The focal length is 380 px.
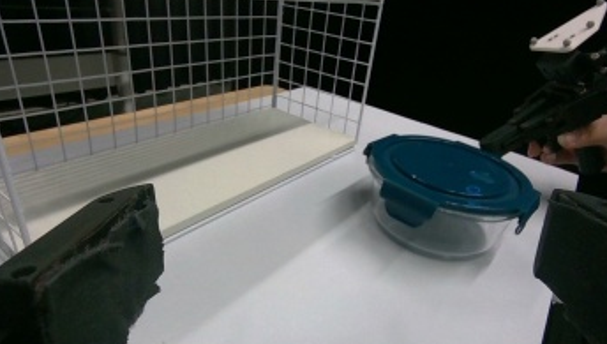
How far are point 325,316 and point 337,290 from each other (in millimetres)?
29

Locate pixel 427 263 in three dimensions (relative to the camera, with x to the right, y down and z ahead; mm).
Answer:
(109, 80, 328)

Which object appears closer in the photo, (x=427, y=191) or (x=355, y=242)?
(x=427, y=191)

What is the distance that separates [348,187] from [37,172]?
0.309 m

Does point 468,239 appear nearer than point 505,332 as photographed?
No

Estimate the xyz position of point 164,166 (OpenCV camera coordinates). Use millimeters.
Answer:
(-143, -5, 400)

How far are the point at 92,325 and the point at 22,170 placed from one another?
39.7cm

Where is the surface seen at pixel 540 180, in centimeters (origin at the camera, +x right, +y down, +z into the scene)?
(31.7, 1.2, 50.1)

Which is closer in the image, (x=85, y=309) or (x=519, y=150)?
(x=85, y=309)

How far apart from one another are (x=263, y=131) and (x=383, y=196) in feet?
0.782

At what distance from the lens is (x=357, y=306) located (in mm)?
275

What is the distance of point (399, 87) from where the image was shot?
89.1 centimetres

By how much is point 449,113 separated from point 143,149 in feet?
2.160

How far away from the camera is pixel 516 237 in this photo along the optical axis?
38.0 centimetres

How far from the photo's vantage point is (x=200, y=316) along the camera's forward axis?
0.252m

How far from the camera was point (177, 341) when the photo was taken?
0.765 feet

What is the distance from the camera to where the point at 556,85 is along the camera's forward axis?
0.400 metres

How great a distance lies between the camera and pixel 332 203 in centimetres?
39.9

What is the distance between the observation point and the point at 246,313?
25.9cm

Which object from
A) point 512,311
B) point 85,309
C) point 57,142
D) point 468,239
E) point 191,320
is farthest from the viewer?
point 57,142

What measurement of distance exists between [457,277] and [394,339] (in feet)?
0.317

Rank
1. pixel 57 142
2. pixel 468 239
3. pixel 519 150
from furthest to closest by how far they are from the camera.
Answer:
pixel 519 150 > pixel 57 142 > pixel 468 239

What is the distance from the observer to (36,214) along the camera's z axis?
30.5 centimetres
